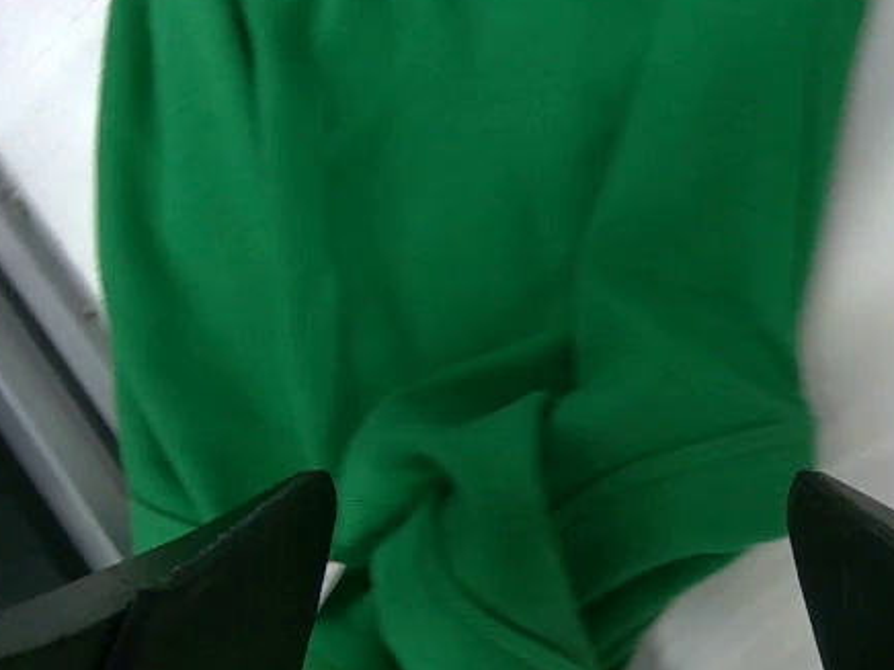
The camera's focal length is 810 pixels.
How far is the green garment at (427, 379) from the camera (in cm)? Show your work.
True span ≈ 17.0 cm
Edge pixels: (117, 379), (798, 379)
Apparent span = 798 - 117 = 681 px
Depth = focal length × true span / apparent span = 810 × 17.0 / 681 = 20.2 cm
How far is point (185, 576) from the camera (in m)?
0.09
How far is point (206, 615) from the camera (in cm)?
9.8
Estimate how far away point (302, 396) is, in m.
0.20
